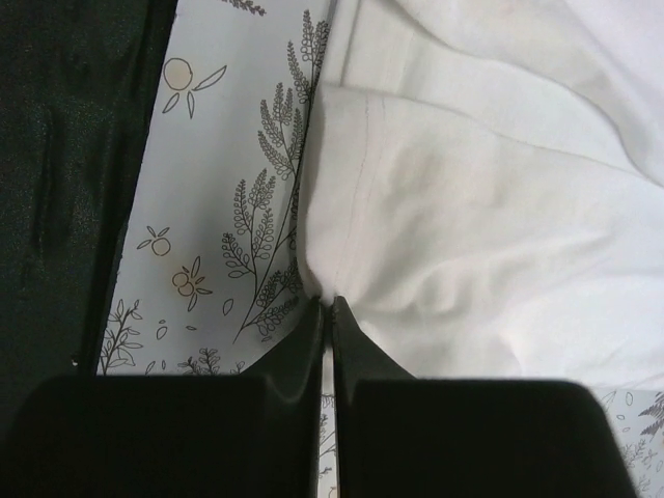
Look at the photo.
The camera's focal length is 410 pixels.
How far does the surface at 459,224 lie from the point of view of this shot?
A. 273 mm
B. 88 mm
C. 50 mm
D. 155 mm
D

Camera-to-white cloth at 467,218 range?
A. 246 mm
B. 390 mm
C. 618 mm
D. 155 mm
D

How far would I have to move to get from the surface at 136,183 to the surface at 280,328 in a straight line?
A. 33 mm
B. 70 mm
B

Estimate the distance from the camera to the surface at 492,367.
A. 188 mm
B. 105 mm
A

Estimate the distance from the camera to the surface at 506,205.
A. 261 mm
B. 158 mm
B

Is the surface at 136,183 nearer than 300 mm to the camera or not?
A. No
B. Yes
B

